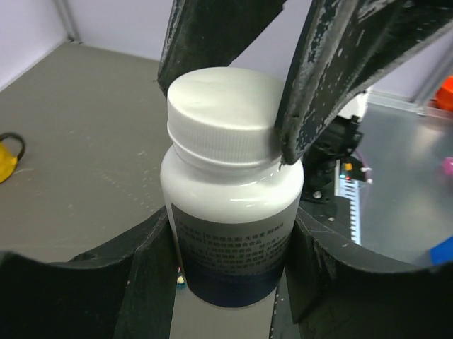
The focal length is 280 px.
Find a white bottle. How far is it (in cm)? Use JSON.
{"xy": [231, 200], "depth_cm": 8.0}
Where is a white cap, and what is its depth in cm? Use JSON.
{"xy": [224, 107], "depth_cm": 7.3}
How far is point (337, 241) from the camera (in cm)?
9.0
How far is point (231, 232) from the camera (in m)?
0.085
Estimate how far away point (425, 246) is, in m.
0.488
